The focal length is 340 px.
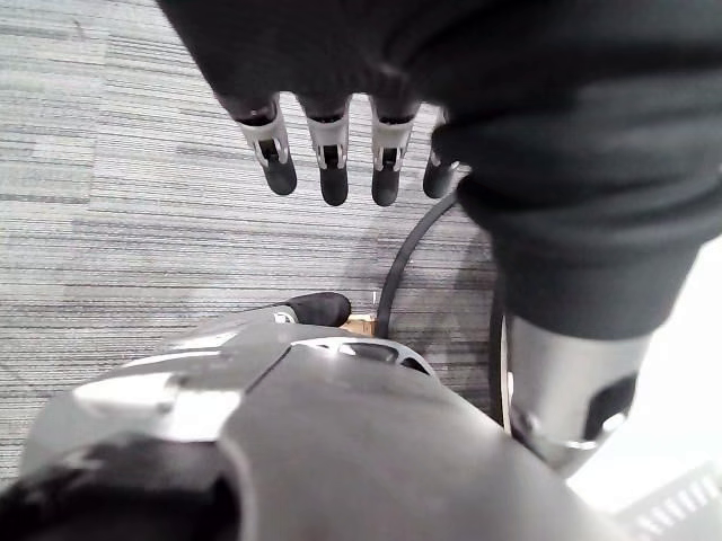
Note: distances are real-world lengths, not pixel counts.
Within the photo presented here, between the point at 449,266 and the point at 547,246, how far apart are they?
54.8cm

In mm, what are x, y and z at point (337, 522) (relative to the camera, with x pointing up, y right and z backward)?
(-47, -6, -66)

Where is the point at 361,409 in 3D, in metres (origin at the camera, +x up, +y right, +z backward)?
(-0.038, -0.003, -0.101)

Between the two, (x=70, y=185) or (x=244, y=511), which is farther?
(x=70, y=185)

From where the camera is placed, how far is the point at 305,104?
0.122 m

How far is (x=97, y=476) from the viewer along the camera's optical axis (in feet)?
0.292

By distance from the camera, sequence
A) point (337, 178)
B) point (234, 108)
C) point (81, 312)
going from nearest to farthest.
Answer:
point (234, 108), point (337, 178), point (81, 312)

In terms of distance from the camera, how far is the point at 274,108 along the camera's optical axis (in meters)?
0.115

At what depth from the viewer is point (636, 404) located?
23.4cm

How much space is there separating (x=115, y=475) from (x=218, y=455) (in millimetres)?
27

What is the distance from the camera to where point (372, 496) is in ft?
0.234

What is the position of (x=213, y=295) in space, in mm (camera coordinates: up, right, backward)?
(-24, -240, -522)

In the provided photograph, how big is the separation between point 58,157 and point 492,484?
681mm

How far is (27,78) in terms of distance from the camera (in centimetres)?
49.8

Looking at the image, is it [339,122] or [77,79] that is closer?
[339,122]

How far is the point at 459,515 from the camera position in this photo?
67 millimetres

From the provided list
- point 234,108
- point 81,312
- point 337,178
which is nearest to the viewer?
point 234,108

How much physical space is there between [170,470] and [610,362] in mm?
107

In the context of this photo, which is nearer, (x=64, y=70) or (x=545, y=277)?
(x=545, y=277)

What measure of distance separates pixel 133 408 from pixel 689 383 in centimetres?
34.1

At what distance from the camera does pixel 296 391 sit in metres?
0.113

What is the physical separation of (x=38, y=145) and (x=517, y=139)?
689 millimetres

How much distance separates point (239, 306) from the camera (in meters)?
0.528
